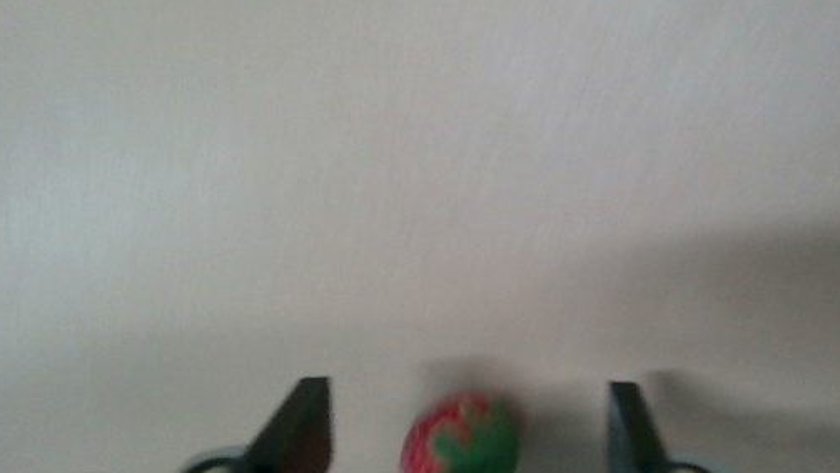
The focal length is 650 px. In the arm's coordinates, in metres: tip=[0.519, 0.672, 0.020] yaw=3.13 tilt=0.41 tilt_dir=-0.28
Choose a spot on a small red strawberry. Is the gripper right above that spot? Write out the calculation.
Small red strawberry: at (461, 447)
Where the gripper would land: (491, 393)
Offset right in the picture ≈ -0.003 m
Offset up in the picture ≈ -0.010 m
Picture right, in the arm's axes = (cos(yaw), sin(yaw)) = (cos(3.13), sin(3.13)) = (-1.000, 0.012)
Picture up, in the arm's axes = (-sin(yaw), cos(yaw)) = (-0.012, -1.000)
Move = offset right · picture right + offset up · picture up = -0.003 · (-1.000, 0.012) + (-0.010) · (-0.012, -1.000) = (0.003, 0.010) m
Goal = tip + move = (0.519, 0.672) + (0.003, 0.010) = (0.522, 0.682) m
Distance to move = √(0.003² + 0.010²) = 0.010 m
Lined up (within 0.02 m)? 0.010 < 0.02, so yes
